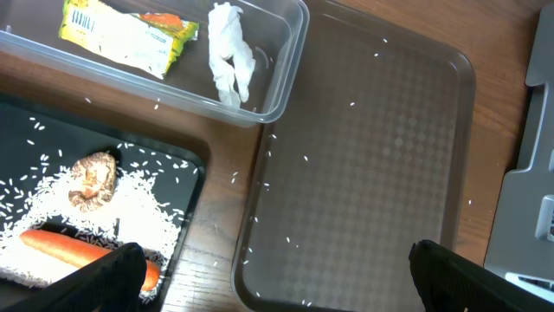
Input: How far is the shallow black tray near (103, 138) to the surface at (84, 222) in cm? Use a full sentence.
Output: The direct distance between the shallow black tray near (103, 138) and the surface at (84, 222) works out to 9 centimeters.
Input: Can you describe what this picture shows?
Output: A gripper's dark fingers hover over a wooden table with an empty dark tray, a clear plastic container holding a yellow packet and a crumpled white item, and a black tray scattered with white grains, an orange carrot-like object and a brownish curled object.
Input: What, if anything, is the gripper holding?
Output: Nothing
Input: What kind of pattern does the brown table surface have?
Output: Wood grain
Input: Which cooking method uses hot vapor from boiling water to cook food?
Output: Steaming
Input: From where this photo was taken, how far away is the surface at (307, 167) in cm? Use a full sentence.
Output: In camera coordinates, the surface at (307, 167) has a depth of 37 centimeters.
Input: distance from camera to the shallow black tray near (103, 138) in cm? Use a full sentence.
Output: The shallow black tray near (103, 138) lies at roughly 31 centimeters from the camera.
